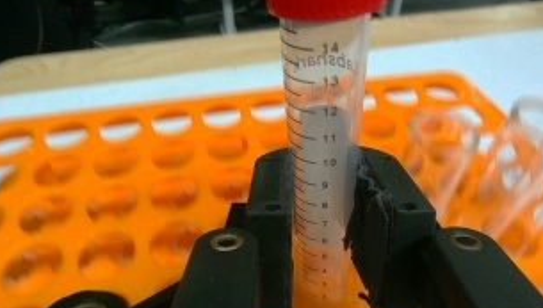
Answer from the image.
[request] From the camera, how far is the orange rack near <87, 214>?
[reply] 14.0 cm
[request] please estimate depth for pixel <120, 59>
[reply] 35.5 cm
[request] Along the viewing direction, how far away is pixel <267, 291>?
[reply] 7.8 cm
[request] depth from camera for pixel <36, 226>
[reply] 13.9 cm
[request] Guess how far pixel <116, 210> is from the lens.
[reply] 14.3 cm
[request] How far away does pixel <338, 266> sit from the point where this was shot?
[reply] 9.6 cm
